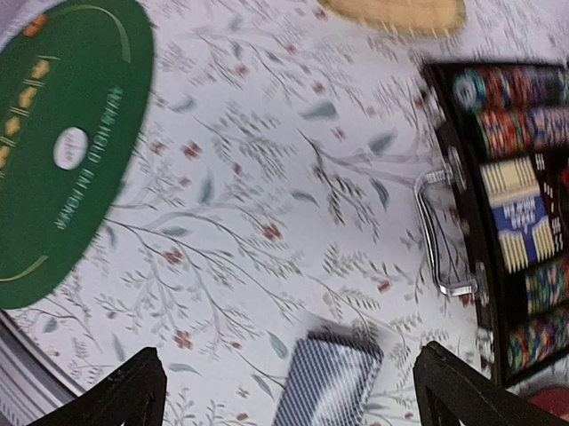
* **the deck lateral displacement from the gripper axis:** 2.9 centimetres right.
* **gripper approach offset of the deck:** 6.0 centimetres.
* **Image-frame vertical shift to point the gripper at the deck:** Down.
